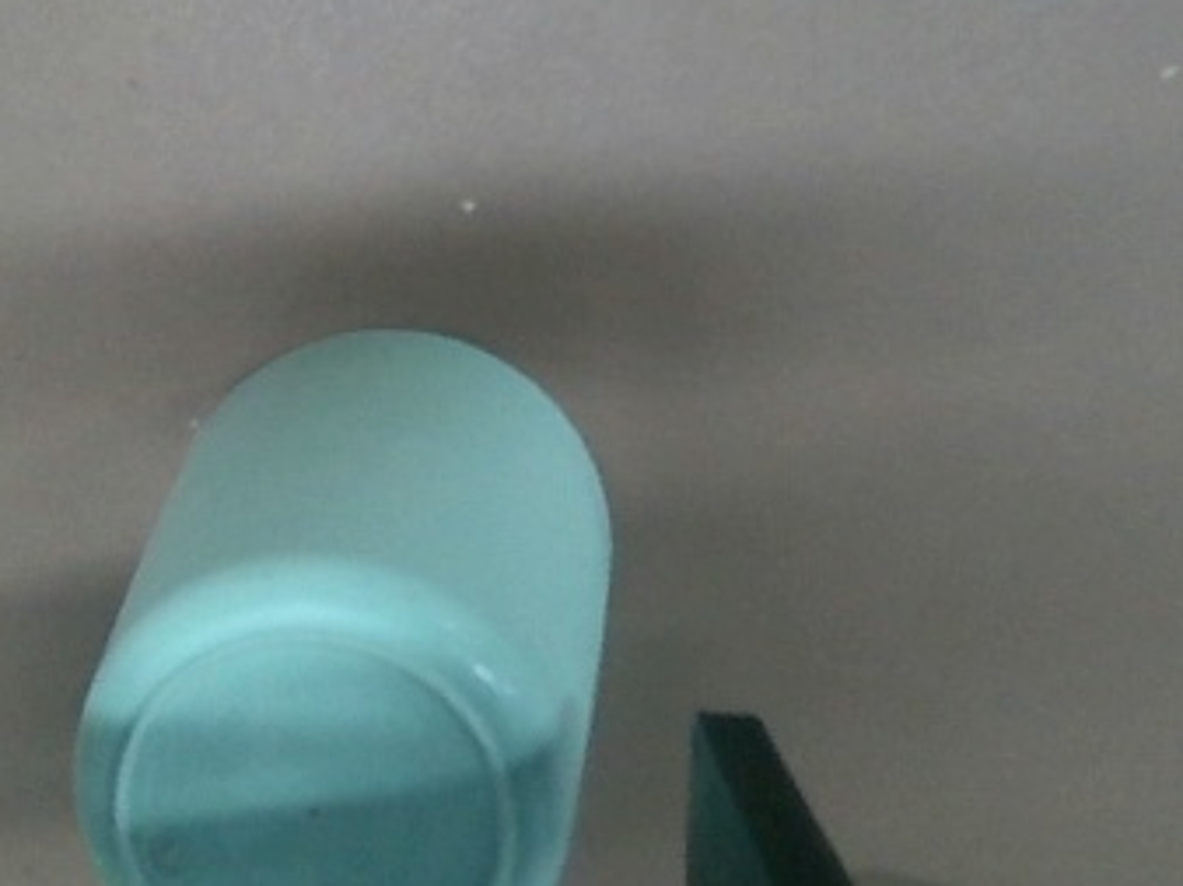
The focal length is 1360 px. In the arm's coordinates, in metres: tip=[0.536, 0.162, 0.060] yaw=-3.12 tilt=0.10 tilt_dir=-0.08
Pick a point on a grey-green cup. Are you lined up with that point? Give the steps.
Grey-green cup: at (355, 670)
Going straight down, the gripper lands at: (304, 747)
Gap right in the image ≈ 0.008 m
Gap up in the image ≈ 0.018 m
Image right, in the arm's axes = (cos(yaw), sin(yaw)) = (cos(-3.12), sin(-3.12)) = (-1.000, -0.022)
Image up, in the arm's axes = (-sin(yaw), cos(yaw)) = (0.022, -1.000)
Move = gap right · image right + gap up · image up = 0.008 · (-1.000, -0.022) + 0.018 · (0.022, -1.000) = (-0.008, -0.018) m
Target = tip + move = (0.536, 0.162) + (-0.008, -0.018) = (0.528, 0.144) m
Distance to move = √((-0.008)² + (-0.018)²) = 0.01970 m
Lined up (within 0.02 m)? 0.01970 < 0.02, so yes
